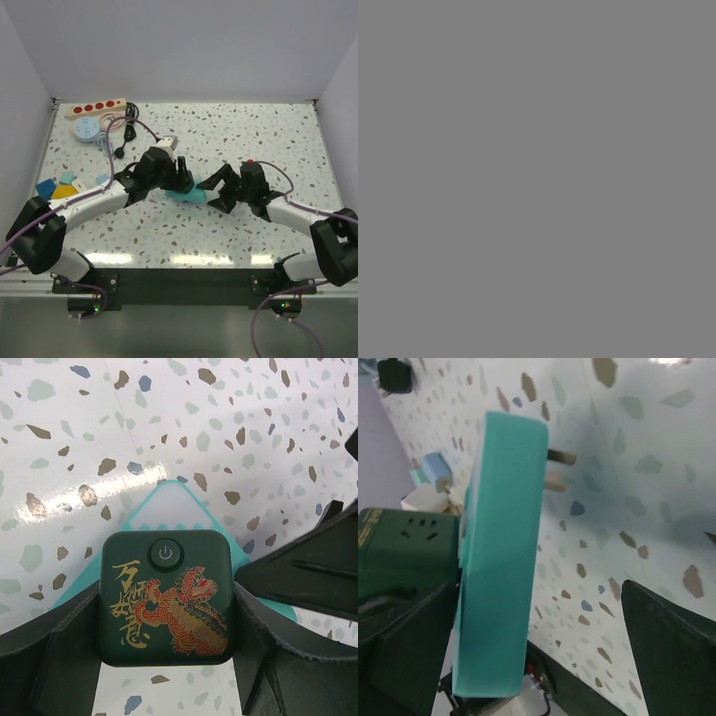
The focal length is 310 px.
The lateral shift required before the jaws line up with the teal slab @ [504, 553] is 1.5 cm to the left.
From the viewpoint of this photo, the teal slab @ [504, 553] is 13.4 cm away.
